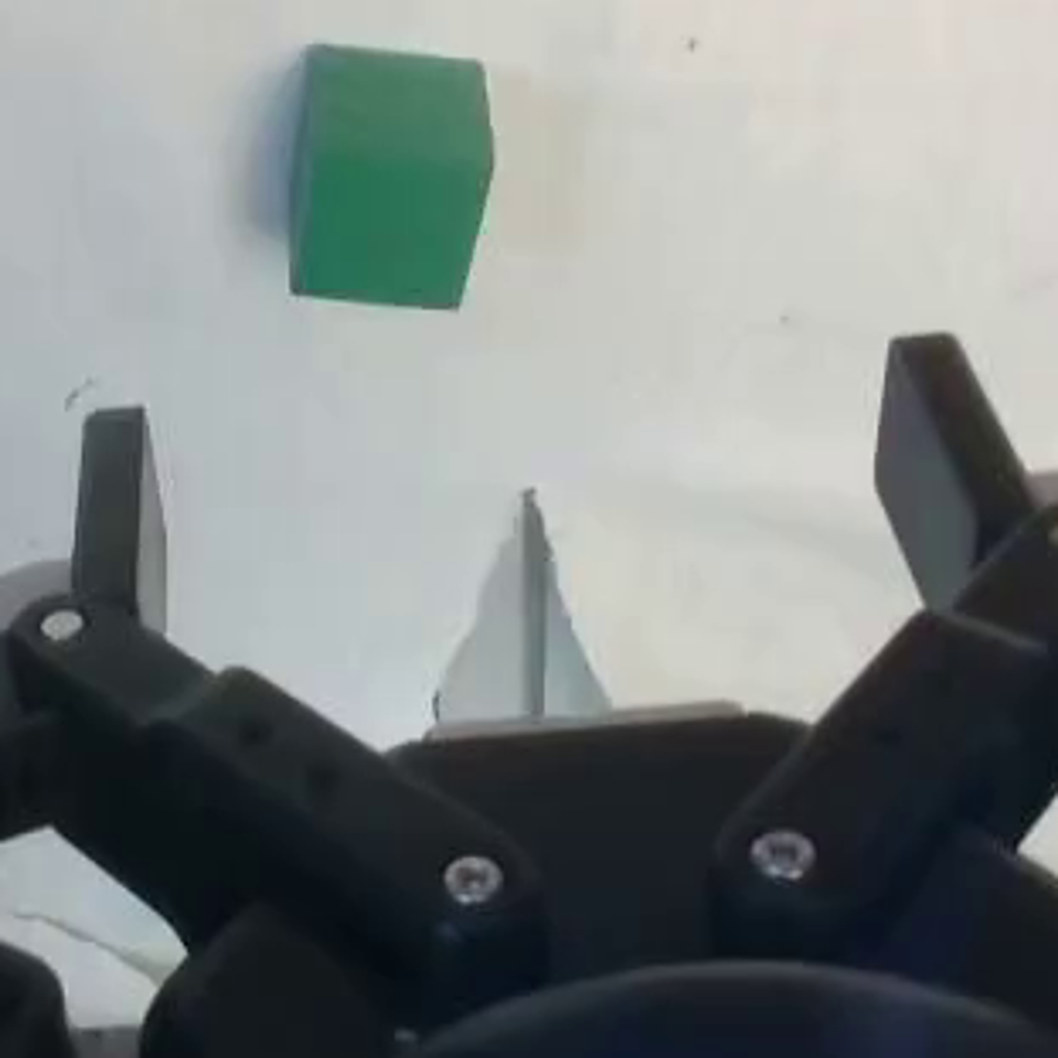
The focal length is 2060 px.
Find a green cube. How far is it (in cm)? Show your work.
Pixel: (386, 175)
Endpoints: (380, 300), (406, 53)
Size in the image = √((406 - 380)² + (300 - 53)²) = 248 px
True size ≈ 6.8 cm
Distance from the camera = focal length × true size / size in the image = 2060 × 6.8 / 248 = 56.5 cm
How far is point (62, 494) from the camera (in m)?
0.699
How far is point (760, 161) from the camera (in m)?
0.604
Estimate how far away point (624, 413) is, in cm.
67.4
